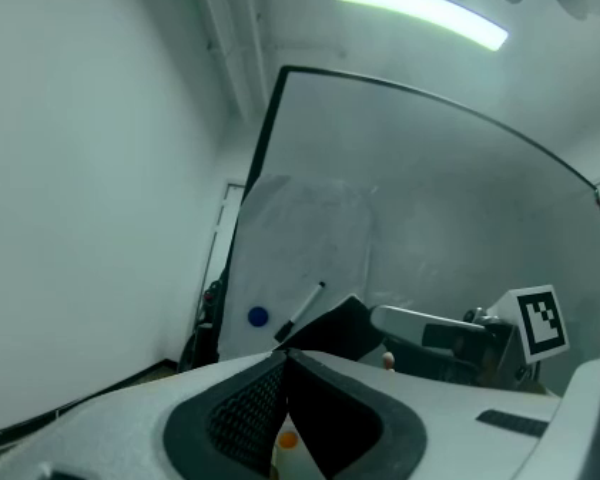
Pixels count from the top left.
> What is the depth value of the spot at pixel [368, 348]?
Roughly 0.196 metres from the viewpoint.
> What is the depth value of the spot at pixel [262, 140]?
Roughly 0.380 metres from the viewpoint.
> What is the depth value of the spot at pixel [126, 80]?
Roughly 0.974 metres from the viewpoint.
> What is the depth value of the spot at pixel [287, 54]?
Roughly 1.919 metres from the viewpoint.
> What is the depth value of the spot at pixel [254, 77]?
Roughly 2.112 metres from the viewpoint.
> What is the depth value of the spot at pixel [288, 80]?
Roughly 0.423 metres from the viewpoint.
